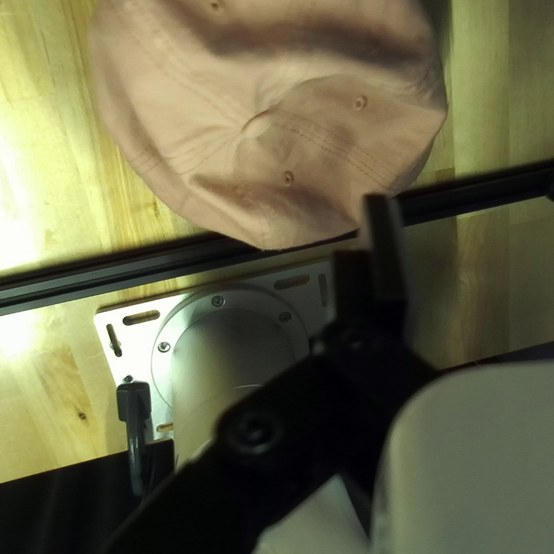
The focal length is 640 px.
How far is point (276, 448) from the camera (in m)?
0.090
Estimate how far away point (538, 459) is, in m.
0.066
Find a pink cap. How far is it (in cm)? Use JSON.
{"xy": [267, 91], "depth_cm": 28.1}
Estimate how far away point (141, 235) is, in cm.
47.3
